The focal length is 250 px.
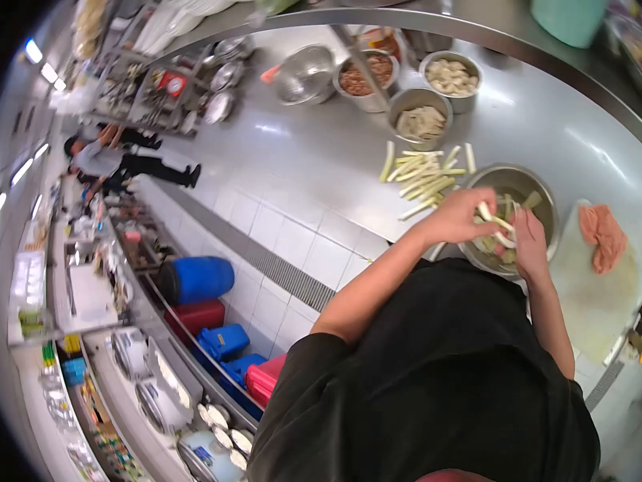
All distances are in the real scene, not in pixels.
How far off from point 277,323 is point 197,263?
2.673 feet

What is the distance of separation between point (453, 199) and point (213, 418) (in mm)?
1449

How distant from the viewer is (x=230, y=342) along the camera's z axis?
75.27 inches

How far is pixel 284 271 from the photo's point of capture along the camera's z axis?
1.89 meters

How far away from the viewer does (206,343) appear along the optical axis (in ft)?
5.69

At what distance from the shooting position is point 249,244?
80.39 inches

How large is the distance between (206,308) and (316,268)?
1012mm

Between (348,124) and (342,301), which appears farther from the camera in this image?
(348,124)

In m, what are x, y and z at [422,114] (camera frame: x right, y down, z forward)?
(0.264, -0.345, 0.565)

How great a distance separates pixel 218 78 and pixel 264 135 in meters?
1.00

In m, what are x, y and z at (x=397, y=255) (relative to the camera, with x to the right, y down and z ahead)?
(0.119, 0.022, 0.372)

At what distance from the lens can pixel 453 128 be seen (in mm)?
527

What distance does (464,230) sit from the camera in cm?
33.1

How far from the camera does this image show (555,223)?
0.35 metres

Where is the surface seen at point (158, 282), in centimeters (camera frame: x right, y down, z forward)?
(-136.7, 32.8, 172.1)

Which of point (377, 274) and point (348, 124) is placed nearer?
point (377, 274)

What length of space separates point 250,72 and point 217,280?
1.65 m

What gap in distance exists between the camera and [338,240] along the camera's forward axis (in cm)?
167.9

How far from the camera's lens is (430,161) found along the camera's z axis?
566 millimetres

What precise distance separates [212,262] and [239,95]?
1441mm
